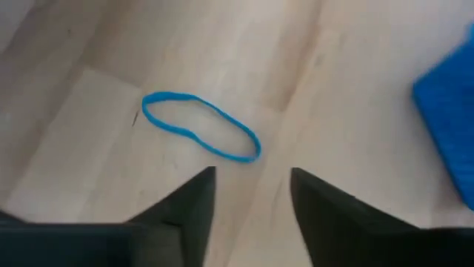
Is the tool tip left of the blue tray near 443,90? yep
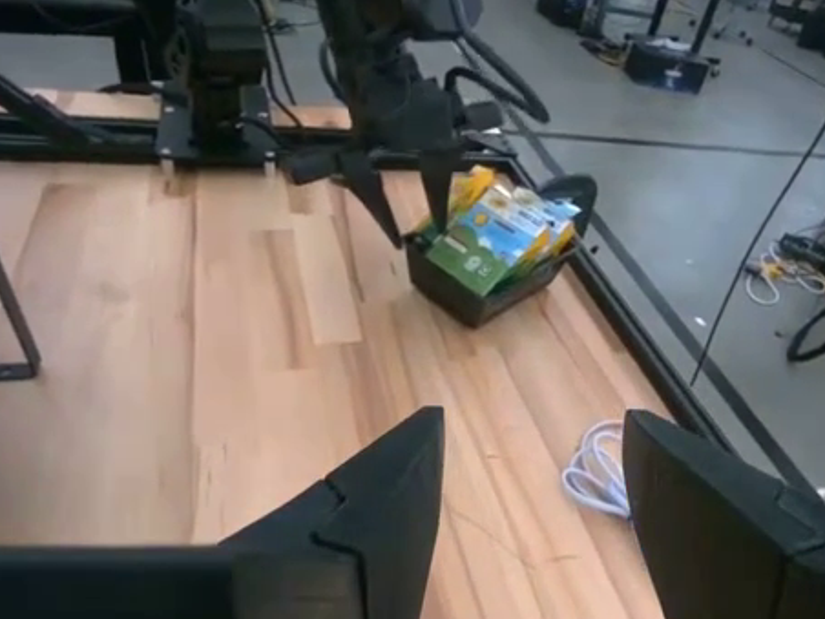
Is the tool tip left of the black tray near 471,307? nope
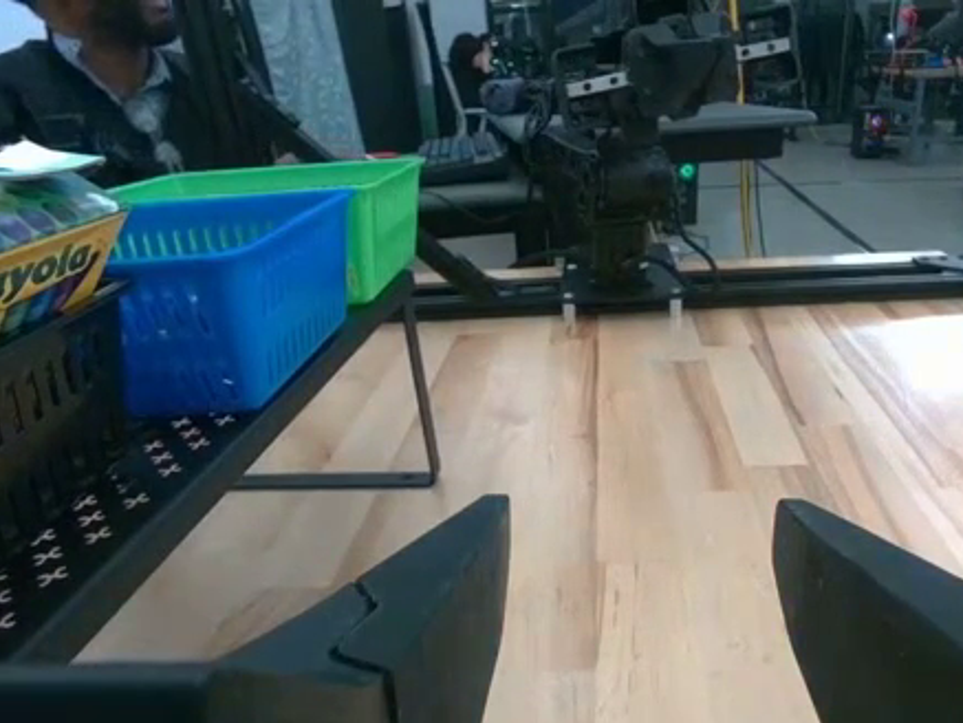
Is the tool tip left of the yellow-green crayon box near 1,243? nope
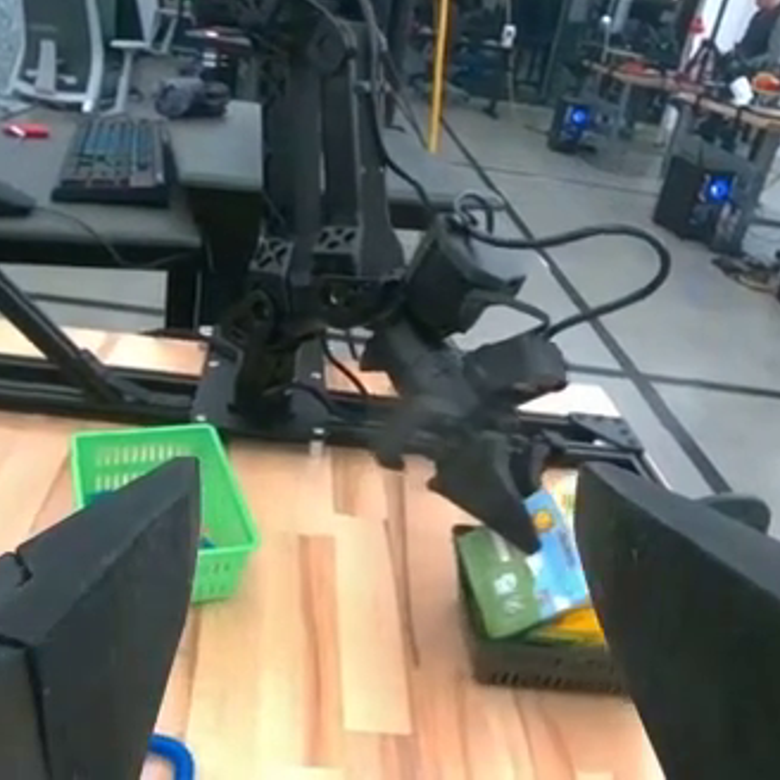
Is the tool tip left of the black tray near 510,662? yep
